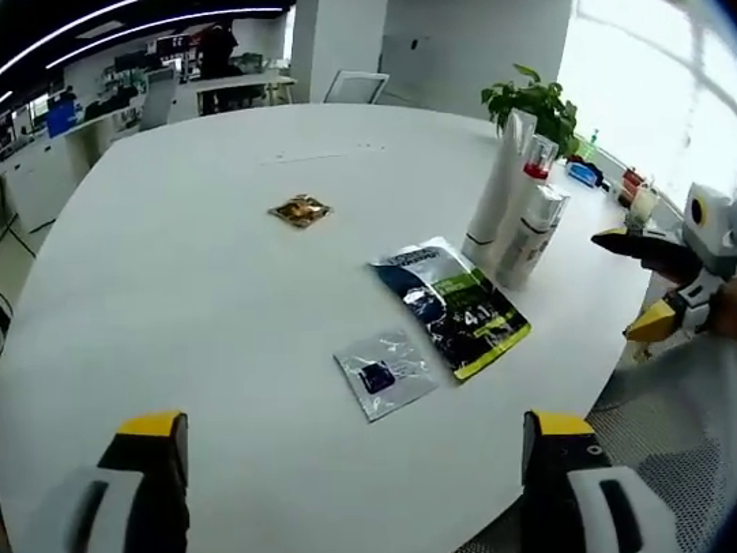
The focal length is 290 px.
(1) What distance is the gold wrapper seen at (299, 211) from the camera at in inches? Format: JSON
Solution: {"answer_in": 14.3}
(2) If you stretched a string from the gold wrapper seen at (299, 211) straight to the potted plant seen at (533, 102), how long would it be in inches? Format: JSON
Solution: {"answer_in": 34.0}
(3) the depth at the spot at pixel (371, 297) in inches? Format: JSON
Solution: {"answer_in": 10.7}
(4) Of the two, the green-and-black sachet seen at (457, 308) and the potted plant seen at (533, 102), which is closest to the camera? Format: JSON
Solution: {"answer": "green-and-black sachet"}
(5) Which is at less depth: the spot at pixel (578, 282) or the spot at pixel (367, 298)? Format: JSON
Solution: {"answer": "spot at pixel (367, 298)"}
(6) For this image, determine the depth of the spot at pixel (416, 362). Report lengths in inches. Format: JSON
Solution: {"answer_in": 8.9}
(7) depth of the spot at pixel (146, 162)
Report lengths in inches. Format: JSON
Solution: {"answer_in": 18.4}
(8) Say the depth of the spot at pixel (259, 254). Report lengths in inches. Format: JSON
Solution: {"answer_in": 11.6}
